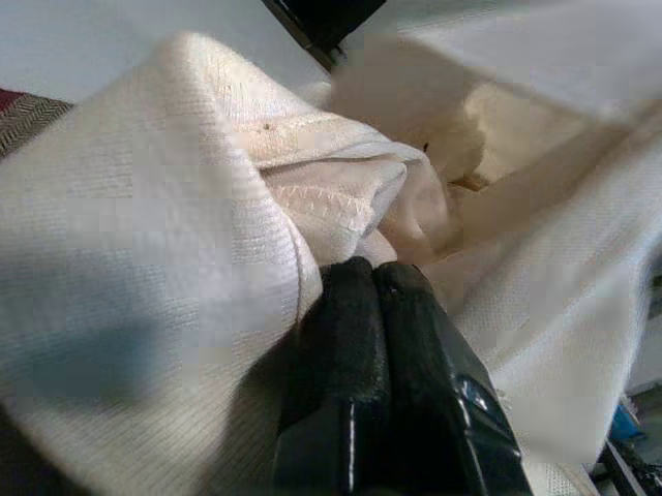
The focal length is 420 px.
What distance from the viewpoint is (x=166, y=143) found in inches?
2.53

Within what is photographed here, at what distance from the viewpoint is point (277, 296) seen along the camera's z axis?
0.071 meters

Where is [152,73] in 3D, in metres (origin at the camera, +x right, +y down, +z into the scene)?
(-0.029, -0.029, 0.067)

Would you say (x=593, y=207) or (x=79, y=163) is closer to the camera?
(x=79, y=163)

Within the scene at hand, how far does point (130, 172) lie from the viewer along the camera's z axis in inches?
2.46

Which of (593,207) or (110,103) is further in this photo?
(593,207)

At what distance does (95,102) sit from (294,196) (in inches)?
1.44

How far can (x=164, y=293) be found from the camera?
0.063 meters

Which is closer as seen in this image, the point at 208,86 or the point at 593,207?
the point at 208,86

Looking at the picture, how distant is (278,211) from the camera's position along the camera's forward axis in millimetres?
70

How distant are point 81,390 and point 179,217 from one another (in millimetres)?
30

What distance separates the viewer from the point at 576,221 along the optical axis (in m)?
0.099

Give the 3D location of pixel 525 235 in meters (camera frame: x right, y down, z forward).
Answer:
(0.046, -0.004, 0.102)

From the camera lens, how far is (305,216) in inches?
3.21

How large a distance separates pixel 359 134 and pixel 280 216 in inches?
1.43

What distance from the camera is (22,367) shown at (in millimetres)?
61

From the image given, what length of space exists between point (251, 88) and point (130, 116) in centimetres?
2.5

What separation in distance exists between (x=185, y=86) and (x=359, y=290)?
0.147 ft

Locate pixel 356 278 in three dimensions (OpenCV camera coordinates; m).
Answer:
(0.004, 0.005, 0.080)

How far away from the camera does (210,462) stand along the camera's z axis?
6.7 centimetres

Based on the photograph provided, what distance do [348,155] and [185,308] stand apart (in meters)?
0.049
